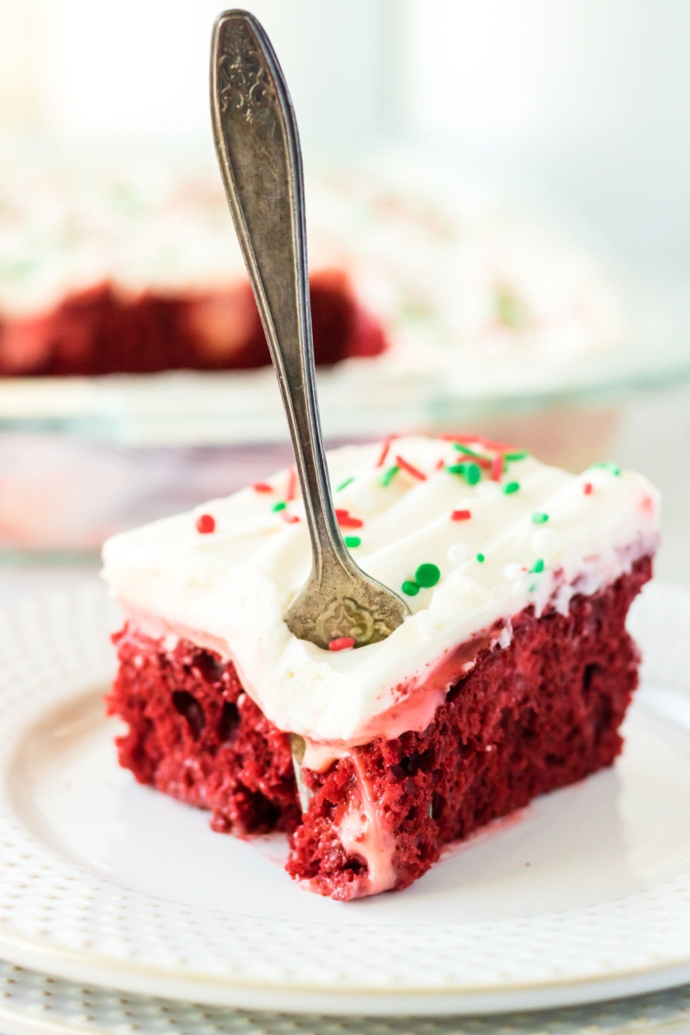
From the viewpoint of this photo, the surface at [376, 405] is 586 millimetres away.
Seen from the camera, the slice of red velvet cake near [410, 693] lies at a depth of 394 millimetres.
A string stretched from the silver fork near [286, 321] to the slice of red velvet cake near [410, 693] would measure 72 millimetres.
The silver fork lies at roughly 393 millimetres from the camera.
